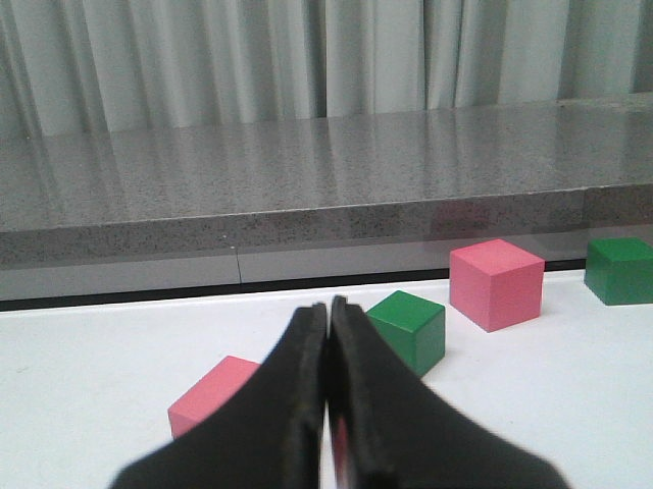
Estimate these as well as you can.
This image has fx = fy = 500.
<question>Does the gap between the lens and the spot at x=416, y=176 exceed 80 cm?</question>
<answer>no</answer>
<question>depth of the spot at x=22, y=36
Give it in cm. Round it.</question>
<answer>109 cm</answer>
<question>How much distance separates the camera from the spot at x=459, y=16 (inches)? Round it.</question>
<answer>41 in</answer>
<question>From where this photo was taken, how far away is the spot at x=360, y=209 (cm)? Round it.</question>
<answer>53 cm</answer>
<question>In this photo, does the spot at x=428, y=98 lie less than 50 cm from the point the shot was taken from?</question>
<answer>no</answer>
